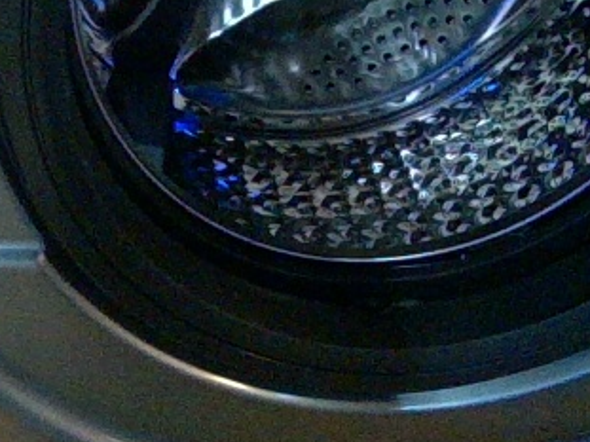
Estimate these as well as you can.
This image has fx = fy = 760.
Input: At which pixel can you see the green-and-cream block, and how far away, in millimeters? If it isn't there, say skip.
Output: skip
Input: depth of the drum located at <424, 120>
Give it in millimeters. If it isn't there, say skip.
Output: about 694 mm
